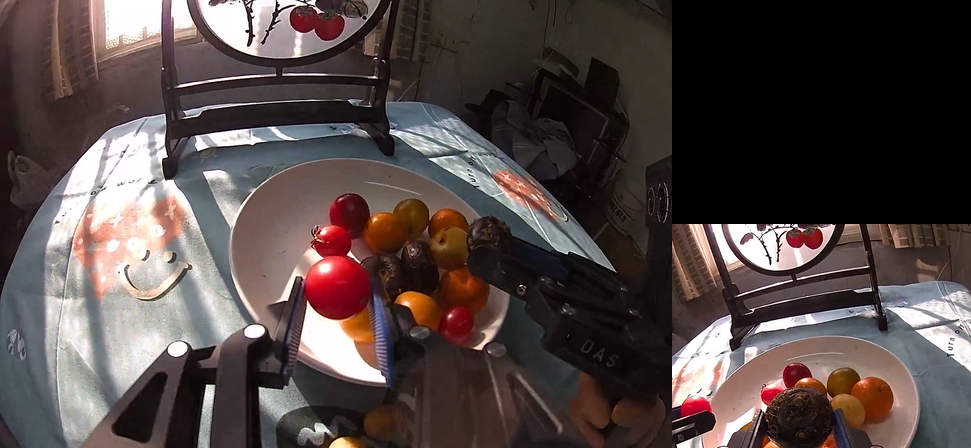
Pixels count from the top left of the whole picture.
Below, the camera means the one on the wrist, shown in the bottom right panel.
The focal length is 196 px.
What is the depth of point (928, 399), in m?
0.18
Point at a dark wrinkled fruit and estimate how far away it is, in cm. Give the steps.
Position in the image: (799, 418)
Edges: (765, 420), (832, 420)
Size in pixels = 832 − 765 = 67 px
Real size ≈ 4.0 cm
Depth = focal length × real size / size in pixels = 196 × 4.0 / 67 = 11.7 cm
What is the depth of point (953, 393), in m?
0.17
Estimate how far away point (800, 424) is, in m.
0.11
